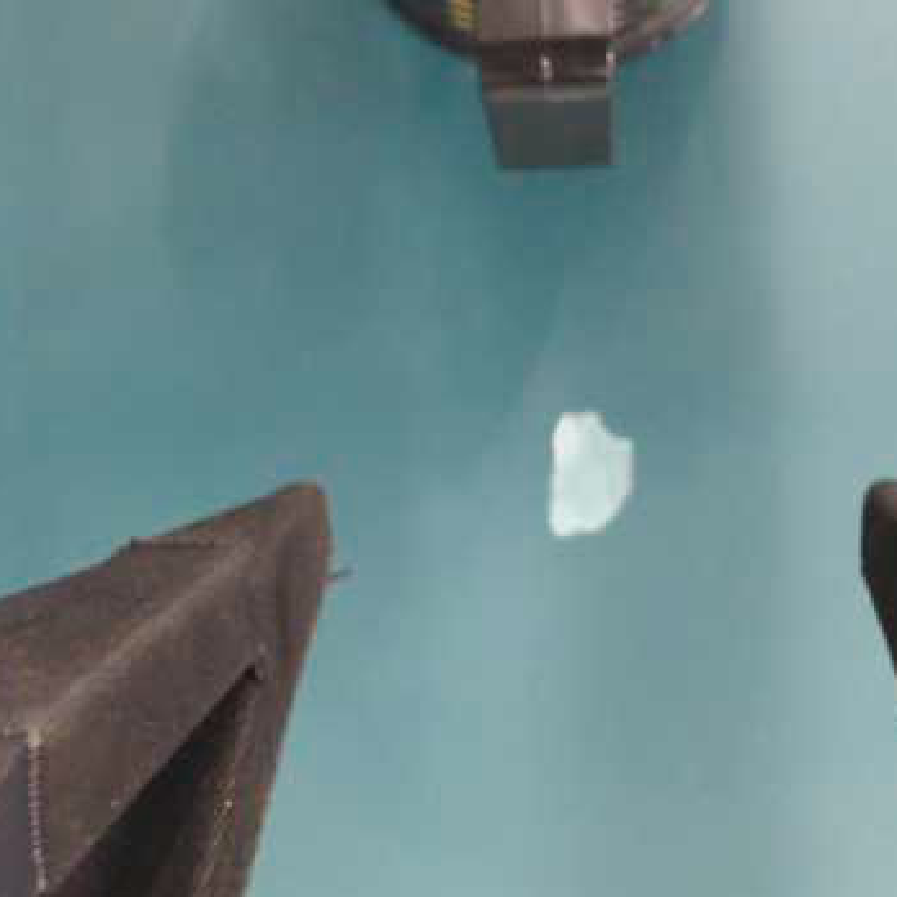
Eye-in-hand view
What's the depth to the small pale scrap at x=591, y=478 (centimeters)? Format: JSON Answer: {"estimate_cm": 24.2}
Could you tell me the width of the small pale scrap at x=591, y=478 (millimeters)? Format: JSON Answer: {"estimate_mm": 12}
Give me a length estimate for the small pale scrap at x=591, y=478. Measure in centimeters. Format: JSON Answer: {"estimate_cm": 1.8}
